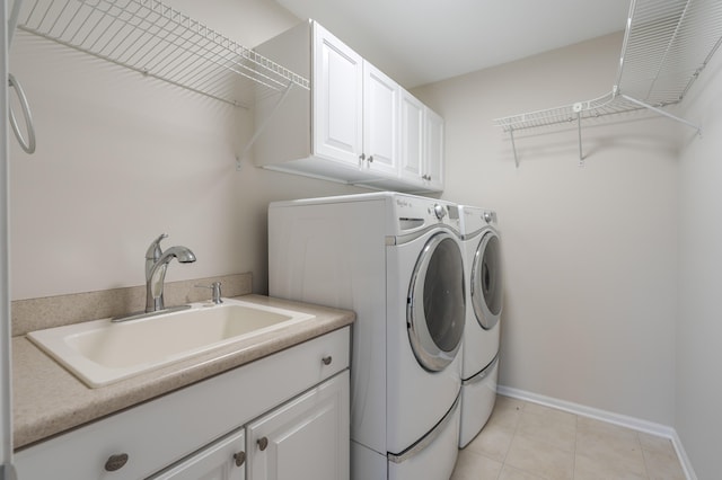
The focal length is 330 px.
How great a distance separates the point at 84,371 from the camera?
0.75 metres

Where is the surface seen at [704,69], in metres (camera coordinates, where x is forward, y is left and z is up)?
(1.52, -1.56, 0.78)

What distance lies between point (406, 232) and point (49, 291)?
4.05 ft

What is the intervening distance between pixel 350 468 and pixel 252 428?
661mm

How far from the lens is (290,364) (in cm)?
107

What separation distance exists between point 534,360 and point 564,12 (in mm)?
2231

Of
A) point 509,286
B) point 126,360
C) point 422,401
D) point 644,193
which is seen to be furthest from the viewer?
point 509,286

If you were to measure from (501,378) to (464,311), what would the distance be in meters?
1.20

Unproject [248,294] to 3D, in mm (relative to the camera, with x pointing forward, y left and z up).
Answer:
(1717, 575, -280)

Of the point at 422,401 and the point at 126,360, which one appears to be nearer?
the point at 126,360

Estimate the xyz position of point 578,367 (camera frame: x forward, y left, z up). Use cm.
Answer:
(227, -147, -87)

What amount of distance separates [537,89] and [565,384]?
208 cm

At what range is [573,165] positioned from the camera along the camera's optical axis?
227 centimetres

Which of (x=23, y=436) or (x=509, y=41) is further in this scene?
(x=509, y=41)

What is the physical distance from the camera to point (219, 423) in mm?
866

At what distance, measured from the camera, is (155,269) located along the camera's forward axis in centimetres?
125

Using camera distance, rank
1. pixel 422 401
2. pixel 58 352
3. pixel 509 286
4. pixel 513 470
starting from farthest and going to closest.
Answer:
1. pixel 509 286
2. pixel 513 470
3. pixel 422 401
4. pixel 58 352

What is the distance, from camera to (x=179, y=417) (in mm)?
781

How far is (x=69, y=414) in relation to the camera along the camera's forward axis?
601mm

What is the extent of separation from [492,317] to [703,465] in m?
1.06

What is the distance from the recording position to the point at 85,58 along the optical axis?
116cm

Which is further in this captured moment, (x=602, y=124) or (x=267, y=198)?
(x=602, y=124)

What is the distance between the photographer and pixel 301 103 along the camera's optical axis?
156 cm
